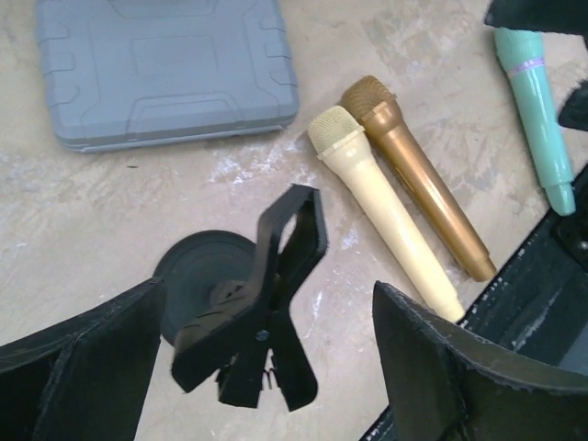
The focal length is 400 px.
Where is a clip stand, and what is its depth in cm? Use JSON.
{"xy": [212, 317], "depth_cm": 14.0}
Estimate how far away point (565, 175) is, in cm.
42.9
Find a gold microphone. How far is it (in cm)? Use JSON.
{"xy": [369, 103], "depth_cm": 36.2}
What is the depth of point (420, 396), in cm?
9.6
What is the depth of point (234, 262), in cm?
34.0
